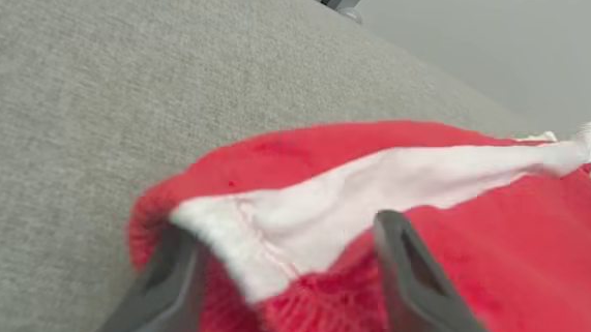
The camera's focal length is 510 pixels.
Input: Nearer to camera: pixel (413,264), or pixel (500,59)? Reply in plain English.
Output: That's pixel (413,264).
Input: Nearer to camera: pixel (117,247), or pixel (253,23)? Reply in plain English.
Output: That's pixel (117,247).
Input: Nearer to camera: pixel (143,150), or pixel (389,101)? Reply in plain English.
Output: That's pixel (143,150).
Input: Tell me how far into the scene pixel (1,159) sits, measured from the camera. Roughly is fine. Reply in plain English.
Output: Around 12 cm.
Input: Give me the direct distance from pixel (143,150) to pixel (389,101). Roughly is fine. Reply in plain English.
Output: Best guess: 14 cm.
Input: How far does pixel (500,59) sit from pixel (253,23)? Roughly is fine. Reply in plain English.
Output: Estimated: 53 cm.
